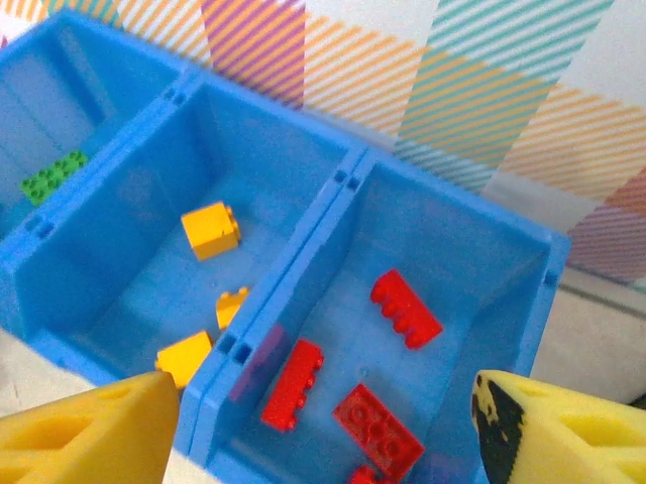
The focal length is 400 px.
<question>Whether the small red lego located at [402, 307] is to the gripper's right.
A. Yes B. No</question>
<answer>A</answer>
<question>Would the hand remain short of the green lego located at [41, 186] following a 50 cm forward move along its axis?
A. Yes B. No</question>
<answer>B</answer>
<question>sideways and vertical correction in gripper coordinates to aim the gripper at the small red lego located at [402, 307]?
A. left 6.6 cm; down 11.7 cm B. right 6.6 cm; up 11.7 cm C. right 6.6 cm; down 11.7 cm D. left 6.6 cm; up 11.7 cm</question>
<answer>C</answer>
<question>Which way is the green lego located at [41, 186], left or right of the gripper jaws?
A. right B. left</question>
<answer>B</answer>
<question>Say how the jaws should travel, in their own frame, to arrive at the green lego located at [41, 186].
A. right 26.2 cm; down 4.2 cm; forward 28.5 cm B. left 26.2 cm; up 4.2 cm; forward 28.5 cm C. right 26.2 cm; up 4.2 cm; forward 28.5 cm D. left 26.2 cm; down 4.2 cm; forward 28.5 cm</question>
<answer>D</answer>
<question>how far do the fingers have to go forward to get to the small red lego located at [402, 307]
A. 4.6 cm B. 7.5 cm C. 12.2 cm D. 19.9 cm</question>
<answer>D</answer>
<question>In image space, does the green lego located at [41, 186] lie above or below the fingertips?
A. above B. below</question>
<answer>A</answer>
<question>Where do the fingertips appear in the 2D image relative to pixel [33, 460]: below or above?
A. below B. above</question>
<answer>B</answer>
